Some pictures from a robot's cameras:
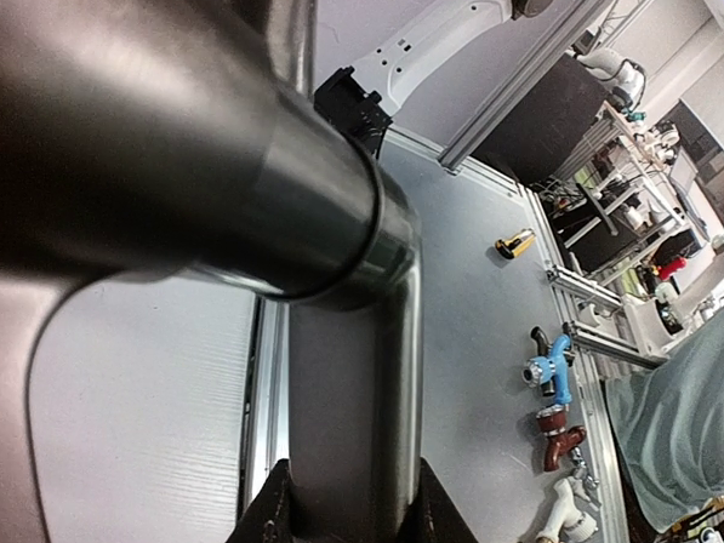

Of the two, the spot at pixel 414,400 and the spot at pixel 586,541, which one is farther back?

spot at pixel 586,541

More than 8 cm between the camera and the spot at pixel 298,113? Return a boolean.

false

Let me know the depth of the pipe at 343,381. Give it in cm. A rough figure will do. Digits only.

7

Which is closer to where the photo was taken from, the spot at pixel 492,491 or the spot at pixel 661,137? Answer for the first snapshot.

spot at pixel 492,491

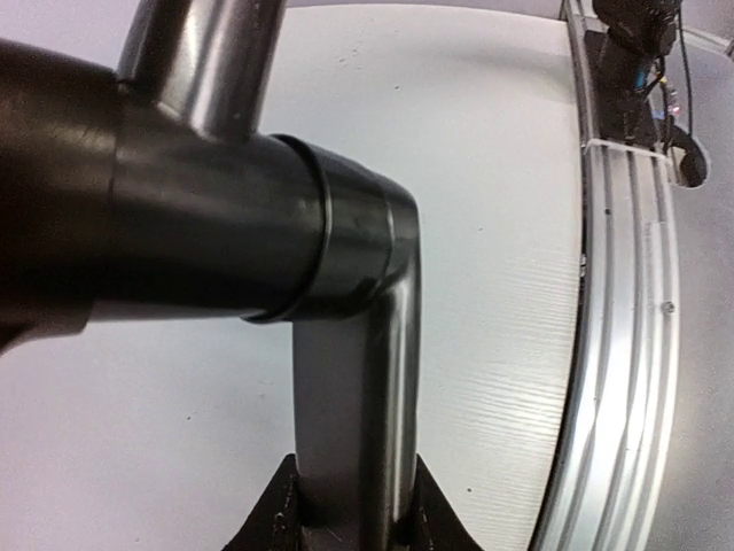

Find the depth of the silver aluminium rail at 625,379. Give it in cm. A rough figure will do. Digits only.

25

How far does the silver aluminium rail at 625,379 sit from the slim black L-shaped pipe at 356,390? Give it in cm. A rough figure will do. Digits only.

29

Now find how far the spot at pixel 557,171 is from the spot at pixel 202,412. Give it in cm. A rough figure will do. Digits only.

41

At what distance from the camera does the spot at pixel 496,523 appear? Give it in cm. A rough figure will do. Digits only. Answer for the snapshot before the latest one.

39

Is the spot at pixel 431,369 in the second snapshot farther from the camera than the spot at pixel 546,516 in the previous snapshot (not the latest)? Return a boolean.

false

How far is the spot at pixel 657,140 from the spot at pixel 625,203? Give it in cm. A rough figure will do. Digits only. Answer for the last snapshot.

11

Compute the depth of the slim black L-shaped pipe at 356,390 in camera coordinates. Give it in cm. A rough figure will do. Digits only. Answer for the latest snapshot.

7

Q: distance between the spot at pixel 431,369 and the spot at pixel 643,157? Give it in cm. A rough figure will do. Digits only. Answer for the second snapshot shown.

31

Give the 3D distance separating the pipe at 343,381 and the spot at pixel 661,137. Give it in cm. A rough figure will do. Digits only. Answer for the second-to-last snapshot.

300

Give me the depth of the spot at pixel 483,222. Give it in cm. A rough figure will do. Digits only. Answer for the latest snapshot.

34

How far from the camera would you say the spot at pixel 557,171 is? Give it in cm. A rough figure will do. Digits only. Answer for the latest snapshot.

35

